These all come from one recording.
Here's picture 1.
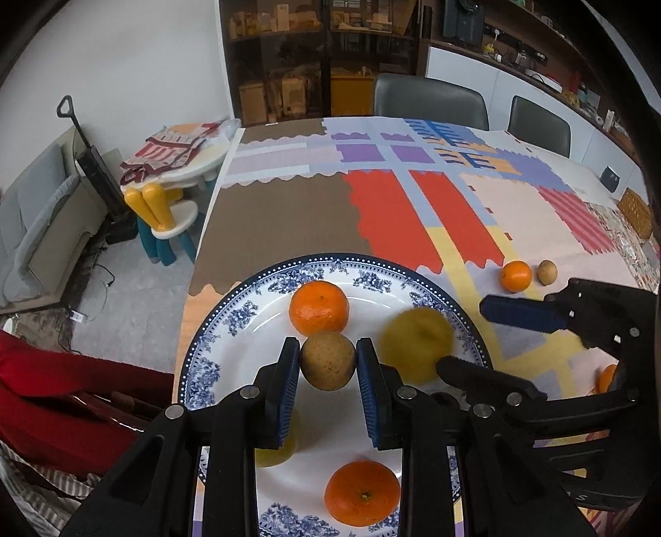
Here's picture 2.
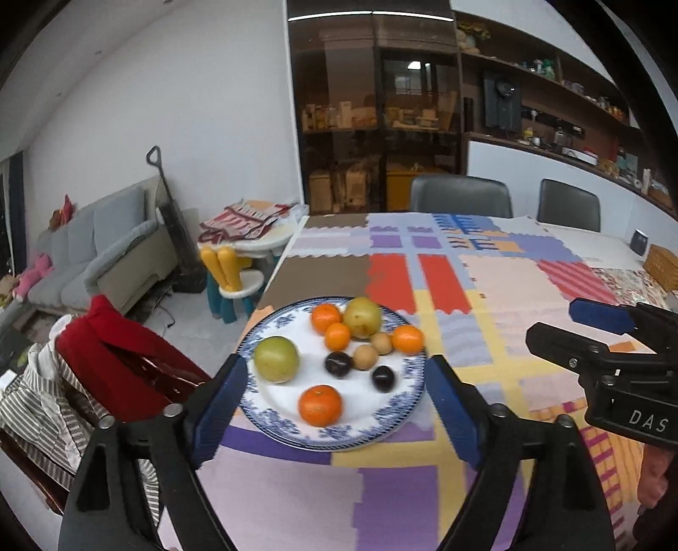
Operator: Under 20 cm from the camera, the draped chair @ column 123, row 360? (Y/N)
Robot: N
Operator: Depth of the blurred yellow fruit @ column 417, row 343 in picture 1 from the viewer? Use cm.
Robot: 14.0 cm from the camera.
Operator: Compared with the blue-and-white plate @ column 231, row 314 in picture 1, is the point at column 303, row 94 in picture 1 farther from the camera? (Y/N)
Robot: Y
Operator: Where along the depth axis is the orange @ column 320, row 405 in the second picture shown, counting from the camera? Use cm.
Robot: 20.6 cm.
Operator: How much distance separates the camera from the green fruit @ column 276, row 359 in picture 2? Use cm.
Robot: Its depth is about 24.2 cm.
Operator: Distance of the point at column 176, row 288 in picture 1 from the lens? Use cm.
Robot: About 108.5 cm from the camera.
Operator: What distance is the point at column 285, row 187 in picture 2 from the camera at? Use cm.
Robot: Depth: 156.9 cm.
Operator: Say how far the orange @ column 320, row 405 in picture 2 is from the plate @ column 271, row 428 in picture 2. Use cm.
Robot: About 5.2 cm, straight-line.
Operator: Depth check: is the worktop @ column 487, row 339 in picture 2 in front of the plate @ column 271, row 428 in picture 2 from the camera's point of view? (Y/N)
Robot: N
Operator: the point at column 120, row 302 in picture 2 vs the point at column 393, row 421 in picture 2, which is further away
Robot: It's the point at column 120, row 302 in picture 2.
